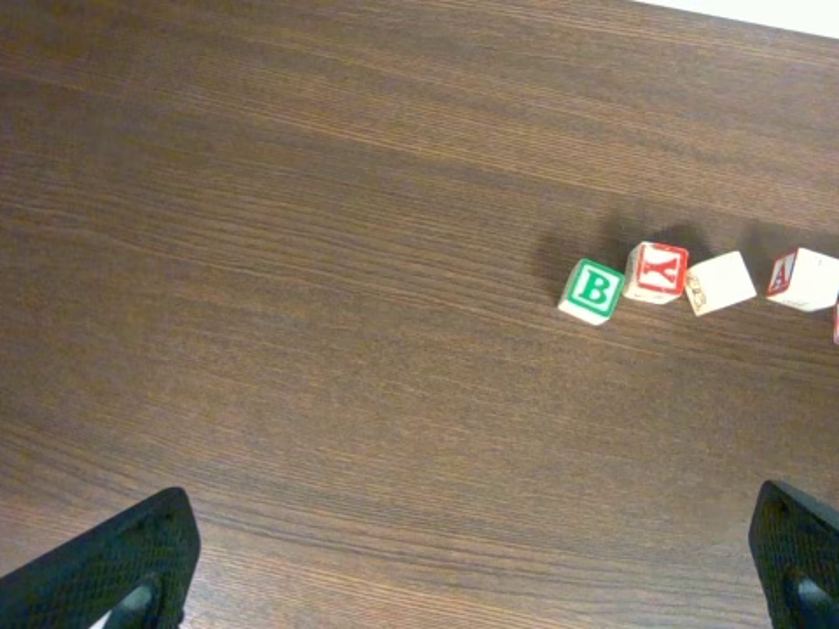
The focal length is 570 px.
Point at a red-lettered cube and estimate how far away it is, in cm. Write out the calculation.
Pixel: (654, 269)
Edge pixels: (625, 269), (684, 277)
Size in the image = √((684 - 625)² + (277 - 269)²) = 60 px
Actual size ≈ 3.6 cm
Distance from the camera = focal length × actual size / size in the image = 570 × 3.6 / 60 = 34.2 cm
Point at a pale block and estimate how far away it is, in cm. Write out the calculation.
Pixel: (719, 285)
Edge pixels: (710, 261), (726, 305)
Size in the image = √((726 - 710)² + (305 - 261)²) = 47 px
Actual size ≈ 2.9 cm
Distance from the camera = focal length × actual size / size in the image = 570 × 2.9 / 47 = 35.2 cm
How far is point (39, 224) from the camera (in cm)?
38.6
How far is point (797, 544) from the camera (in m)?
0.082
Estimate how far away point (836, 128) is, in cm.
40.1
